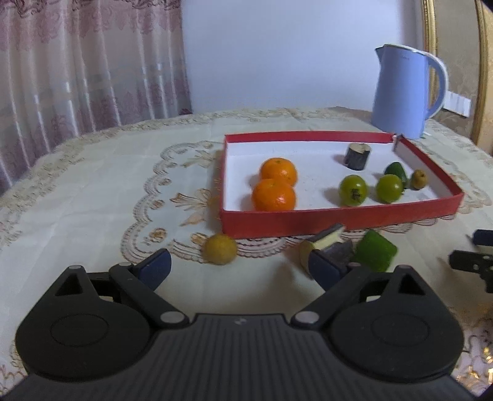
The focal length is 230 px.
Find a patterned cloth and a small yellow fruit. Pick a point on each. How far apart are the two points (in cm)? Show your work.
Patterned cloth: at (71, 213), depth: about 24.5 cm
Small yellow fruit: at (219, 250), depth: about 17.5 cm
Gap across the image: about 21.1 cm
Depth gap = 24.5 - 17.5 = 7.0 cm
Total distance = sqrt(gap across the image^2 + depth gap^2) = sqrt(21.1^2 + 7.0^2) = 22.2 cm
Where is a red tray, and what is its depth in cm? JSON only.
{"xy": [315, 152], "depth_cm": 34.5}
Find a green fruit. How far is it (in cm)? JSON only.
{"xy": [353, 190], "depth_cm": 21.6}
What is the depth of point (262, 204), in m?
0.207
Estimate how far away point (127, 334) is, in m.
0.049
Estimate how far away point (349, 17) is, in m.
0.726
